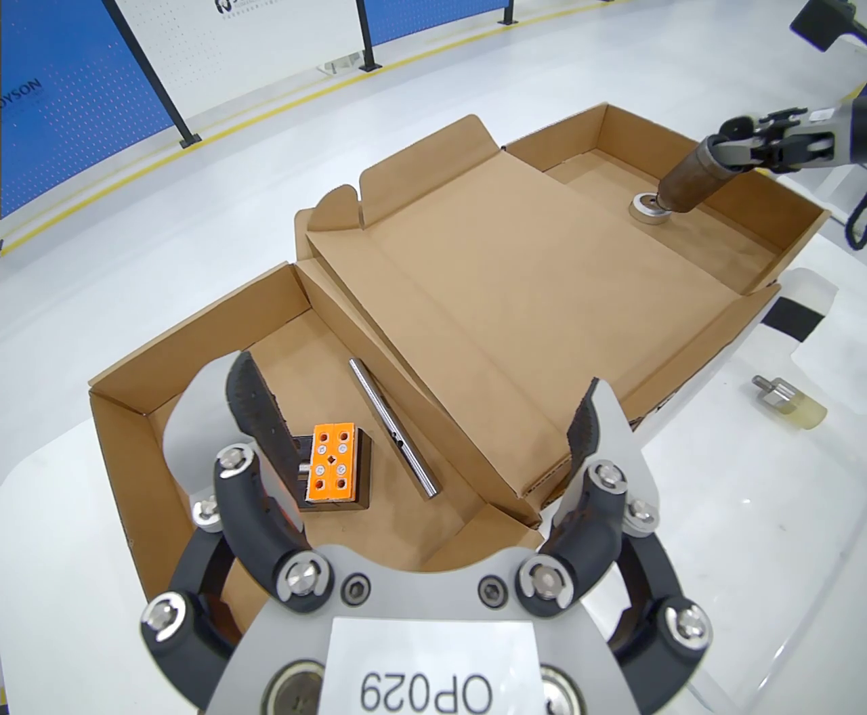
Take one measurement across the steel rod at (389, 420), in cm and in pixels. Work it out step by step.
Physical span ≈ 15.2 cm
Endpoints: (352, 358), (436, 496)
Span in the image = √((436 − 352)² + (496 − 358)²) = 162 px
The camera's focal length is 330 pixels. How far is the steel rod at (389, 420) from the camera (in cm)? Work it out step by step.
Distance from the camera = focal length × physical span ÷ span in the image = 330 × 15.2 ÷ 162 = 31.0 cm
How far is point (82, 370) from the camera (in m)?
1.245
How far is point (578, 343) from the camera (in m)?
0.262
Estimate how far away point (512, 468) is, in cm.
20.4
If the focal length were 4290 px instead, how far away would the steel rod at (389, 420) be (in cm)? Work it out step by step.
Distance from the camera = focal length × physical span ÷ span in the image = 4290 × 15.2 ÷ 162 = 402.5 cm
